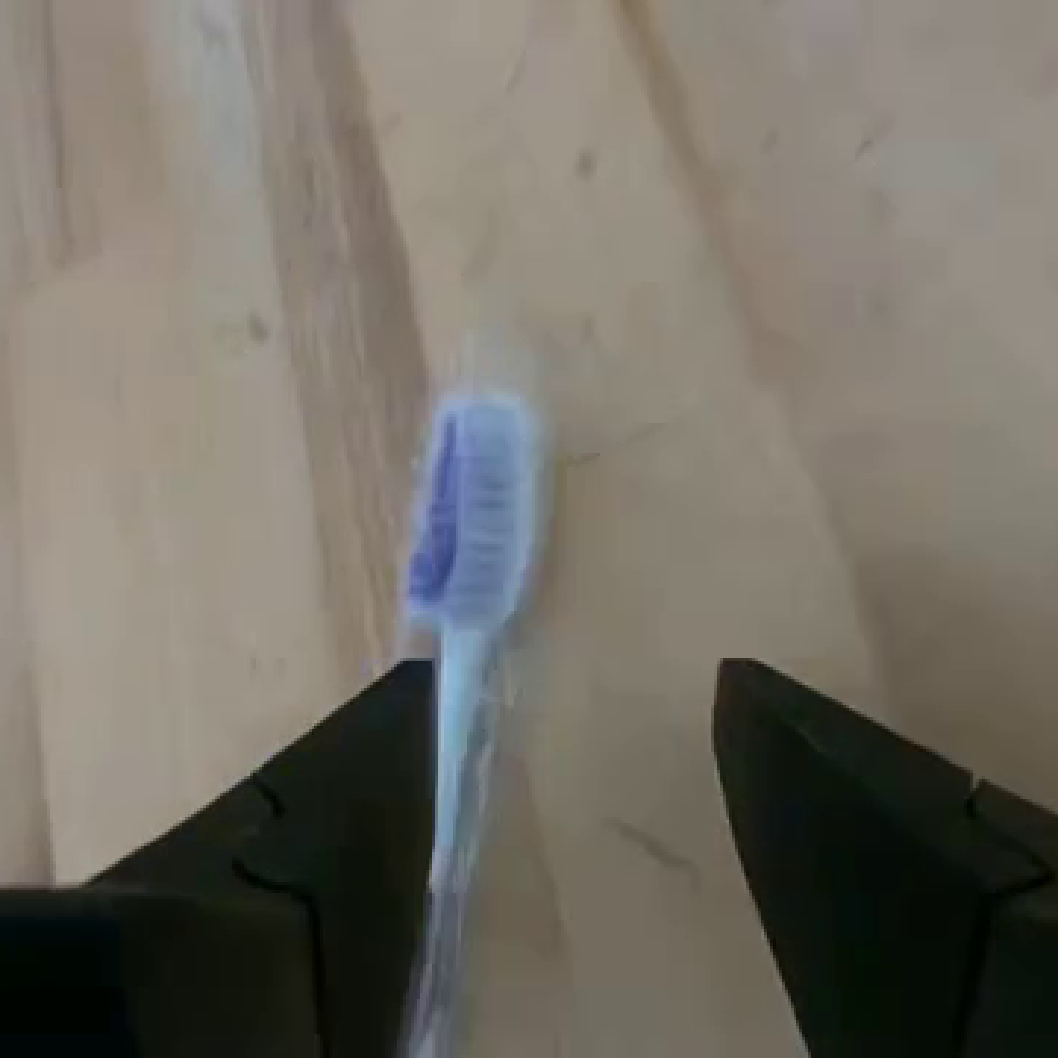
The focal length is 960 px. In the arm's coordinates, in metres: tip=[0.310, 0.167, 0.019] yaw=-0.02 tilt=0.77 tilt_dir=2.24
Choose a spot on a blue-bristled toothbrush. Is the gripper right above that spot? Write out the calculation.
Blue-bristled toothbrush: at (483, 486)
Spot straight below the gripper: (629, 699)
Gap right in the picture ≈ -0.017 m
Gap up in the picture ≈ 0.028 m
Picture right, in the arm's axes = (cos(yaw), sin(yaw)) = (cos(-0.02), sin(-0.02)) = (1.000, -0.020)
Picture up, in the arm's axes = (-sin(yaw), cos(yaw)) = (0.020, 1.000)
Move = gap right · picture right + gap up · picture up = -0.017 · (1.000, -0.020) + 0.028 · (0.020, 1.000) = (-0.016, 0.028) m
New position = tip + move = (0.310, 0.167) + (-0.016, 0.028) = (0.294, 0.195) m
Distance to move = √((-0.016)² + 0.028²) = 0.032 m
Lined up (within 0.02 m)? 0.032 ≥ 0.02, so no
